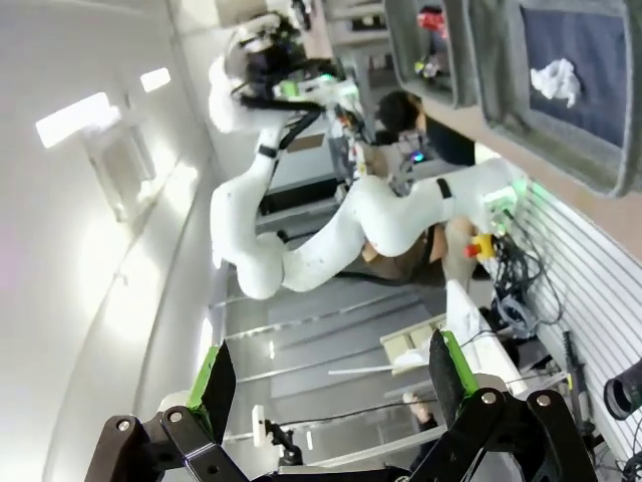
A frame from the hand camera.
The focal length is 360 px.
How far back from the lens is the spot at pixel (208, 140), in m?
~5.27 m
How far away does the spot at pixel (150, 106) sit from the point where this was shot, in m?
~3.49 m
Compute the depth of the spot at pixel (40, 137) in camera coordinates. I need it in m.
~1.68 m
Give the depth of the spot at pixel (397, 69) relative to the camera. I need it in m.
~0.77 m
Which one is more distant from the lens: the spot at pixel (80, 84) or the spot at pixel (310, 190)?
the spot at pixel (310, 190)
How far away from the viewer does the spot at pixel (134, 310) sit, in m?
~2.32 m
